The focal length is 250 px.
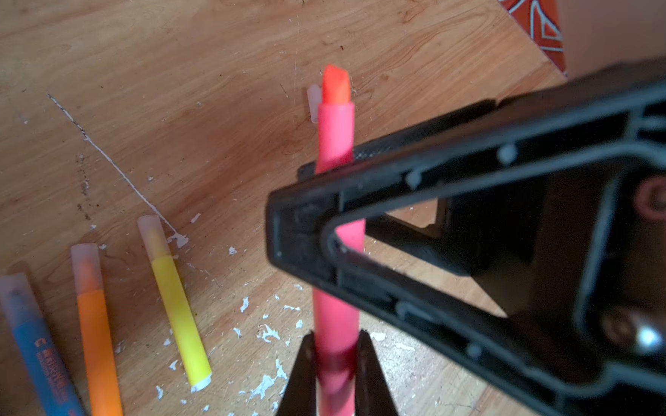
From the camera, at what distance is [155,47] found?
0.849 feet

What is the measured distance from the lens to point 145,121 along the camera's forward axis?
240mm

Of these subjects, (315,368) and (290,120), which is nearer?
(315,368)

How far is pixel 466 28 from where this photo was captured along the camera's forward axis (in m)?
0.364

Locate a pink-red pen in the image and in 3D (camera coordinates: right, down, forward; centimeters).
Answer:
[336,141], at (0.1, -1.7, 6.7)

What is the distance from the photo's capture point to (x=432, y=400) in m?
0.235

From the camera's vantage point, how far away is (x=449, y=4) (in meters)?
0.369

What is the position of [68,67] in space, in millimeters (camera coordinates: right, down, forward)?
(-251, -124, 236)

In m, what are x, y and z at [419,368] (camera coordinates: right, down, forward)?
(0.080, 0.139, 0.239)

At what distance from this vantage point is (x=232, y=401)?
204 millimetres

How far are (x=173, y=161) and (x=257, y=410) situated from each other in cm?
21.4

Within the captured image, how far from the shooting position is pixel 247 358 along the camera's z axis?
21.3 centimetres

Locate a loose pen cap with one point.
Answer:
(313, 101)

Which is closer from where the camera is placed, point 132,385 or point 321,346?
point 321,346

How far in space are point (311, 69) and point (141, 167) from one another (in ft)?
0.652

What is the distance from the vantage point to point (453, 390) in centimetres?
24.0

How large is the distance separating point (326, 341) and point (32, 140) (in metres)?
0.306

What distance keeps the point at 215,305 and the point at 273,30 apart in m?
0.284

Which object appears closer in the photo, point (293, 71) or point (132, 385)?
point (132, 385)
